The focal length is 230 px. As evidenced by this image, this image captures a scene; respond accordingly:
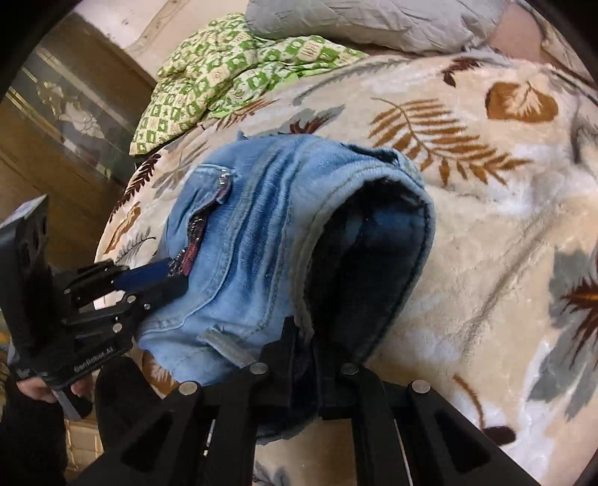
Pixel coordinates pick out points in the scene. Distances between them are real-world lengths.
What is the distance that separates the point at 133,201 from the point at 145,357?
1.446 feet

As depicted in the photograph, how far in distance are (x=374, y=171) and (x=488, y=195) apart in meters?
0.113

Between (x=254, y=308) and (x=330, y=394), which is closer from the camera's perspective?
(x=330, y=394)

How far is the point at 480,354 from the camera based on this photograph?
8.5 centimetres

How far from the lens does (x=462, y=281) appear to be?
10.9 centimetres

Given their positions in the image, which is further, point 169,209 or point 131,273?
point 169,209

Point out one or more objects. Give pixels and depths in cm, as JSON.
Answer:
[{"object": "blanket", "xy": [486, 224], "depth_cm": 11.4}]

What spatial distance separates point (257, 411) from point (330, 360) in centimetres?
3.4

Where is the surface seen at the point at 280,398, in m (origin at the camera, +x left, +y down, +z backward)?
(0.007, 0.045, -0.067)

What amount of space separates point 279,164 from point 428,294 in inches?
4.34

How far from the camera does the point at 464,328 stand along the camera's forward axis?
0.318 feet

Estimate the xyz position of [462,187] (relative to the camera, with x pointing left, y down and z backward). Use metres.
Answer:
(-0.118, -0.056, -0.132)

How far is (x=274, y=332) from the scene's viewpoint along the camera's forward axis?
0.385 ft

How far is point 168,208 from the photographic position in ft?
1.042

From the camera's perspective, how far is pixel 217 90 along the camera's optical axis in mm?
361

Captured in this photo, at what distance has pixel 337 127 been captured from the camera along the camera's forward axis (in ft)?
0.723

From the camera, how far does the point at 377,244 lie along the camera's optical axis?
10.4 centimetres
